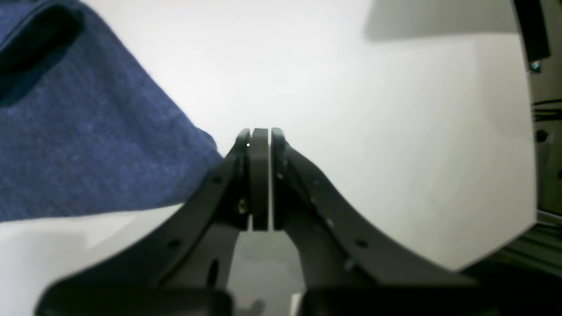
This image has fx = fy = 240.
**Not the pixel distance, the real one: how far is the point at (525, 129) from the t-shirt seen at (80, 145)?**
0.314 meters

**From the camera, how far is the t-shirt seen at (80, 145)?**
0.112 meters

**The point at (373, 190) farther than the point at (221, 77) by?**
0.037 meters

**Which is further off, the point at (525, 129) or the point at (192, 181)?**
The point at (525, 129)

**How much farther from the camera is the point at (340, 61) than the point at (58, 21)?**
0.048 meters

